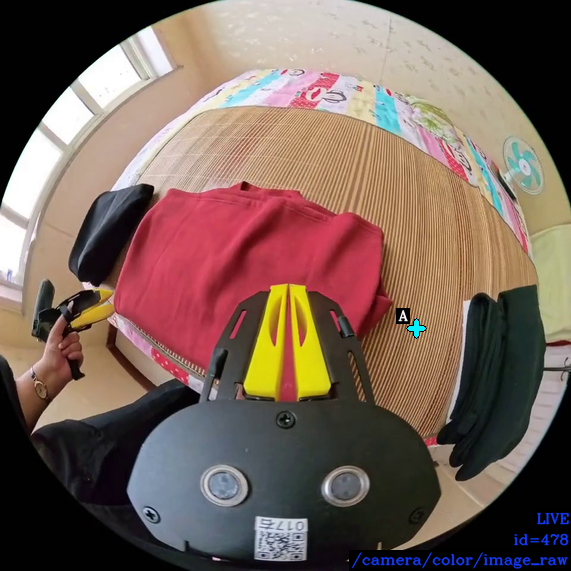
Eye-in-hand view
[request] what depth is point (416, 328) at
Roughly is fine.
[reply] 7 in
